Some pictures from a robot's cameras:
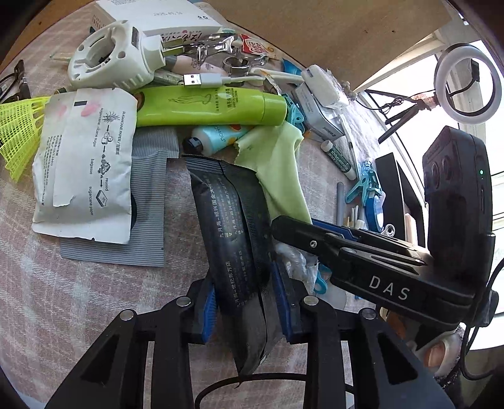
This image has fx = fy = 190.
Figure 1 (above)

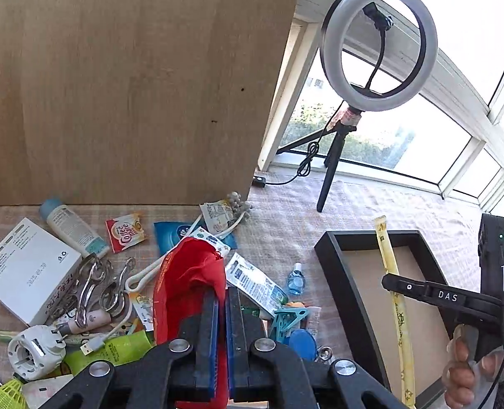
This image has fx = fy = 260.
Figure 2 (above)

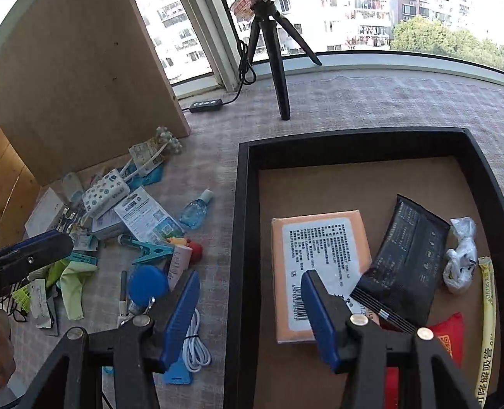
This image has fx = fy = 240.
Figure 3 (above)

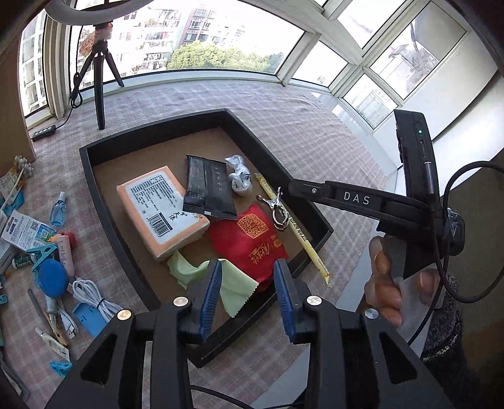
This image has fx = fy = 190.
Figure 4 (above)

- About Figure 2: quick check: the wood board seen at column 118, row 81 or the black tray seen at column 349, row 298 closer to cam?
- the wood board
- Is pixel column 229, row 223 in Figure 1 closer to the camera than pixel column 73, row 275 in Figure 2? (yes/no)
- yes
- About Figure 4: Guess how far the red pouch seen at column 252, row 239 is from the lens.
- approx. 26.4 cm
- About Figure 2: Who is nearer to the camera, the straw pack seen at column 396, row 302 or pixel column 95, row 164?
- the straw pack seen at column 396, row 302
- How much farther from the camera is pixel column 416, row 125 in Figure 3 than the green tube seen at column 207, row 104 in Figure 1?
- 17.3 cm
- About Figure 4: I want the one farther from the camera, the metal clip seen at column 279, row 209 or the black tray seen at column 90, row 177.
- the metal clip
